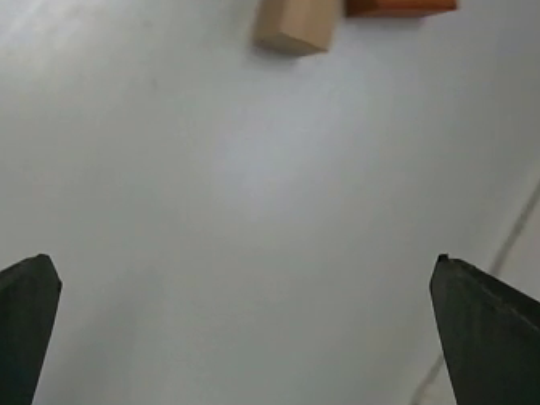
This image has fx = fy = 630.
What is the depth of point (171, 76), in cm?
31.5
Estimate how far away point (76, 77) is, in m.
0.294
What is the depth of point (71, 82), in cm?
29.3
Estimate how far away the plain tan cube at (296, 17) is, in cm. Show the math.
Actual span ≈ 4.2 cm
Edge pixels: (258, 7), (334, 28)
Span in the image = √((334 − 258)² + (28 − 7)²) = 79 px
Distance from the camera = focal length × actual span ÷ span in the image = 630 × 4.2 ÷ 79 = 33.5 cm
